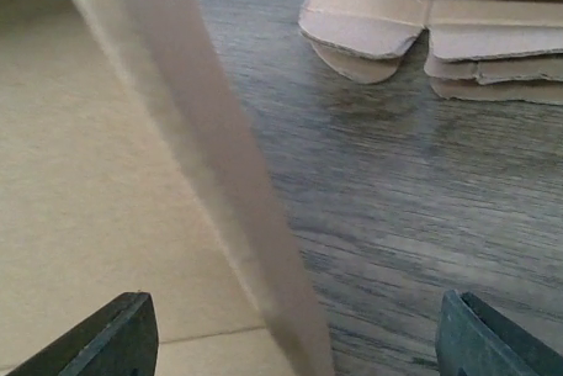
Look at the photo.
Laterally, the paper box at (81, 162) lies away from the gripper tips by 0.048 m to the left.
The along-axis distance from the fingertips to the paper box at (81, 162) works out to 0.024 m.
